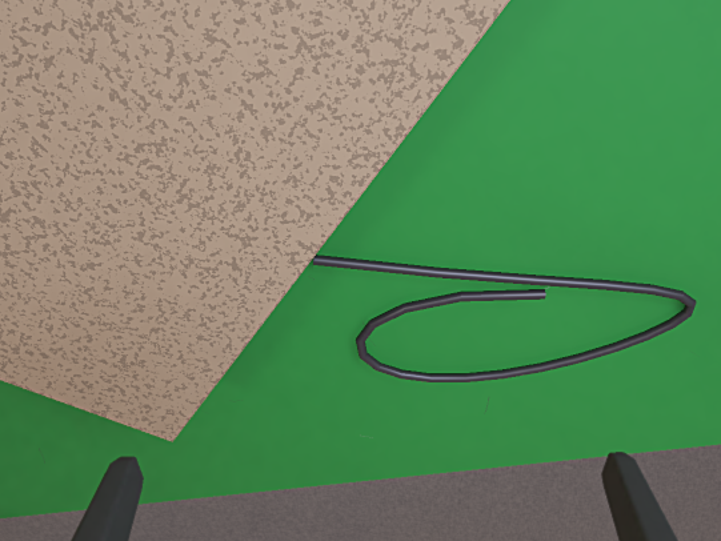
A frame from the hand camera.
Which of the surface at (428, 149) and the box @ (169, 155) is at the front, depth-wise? The box @ (169, 155).
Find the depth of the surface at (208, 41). 17.9 centimeters.
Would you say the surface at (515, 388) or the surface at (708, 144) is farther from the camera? The surface at (515, 388).
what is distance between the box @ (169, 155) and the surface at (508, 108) 11.6 centimeters.
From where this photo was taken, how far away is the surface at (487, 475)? 177.8 centimeters.
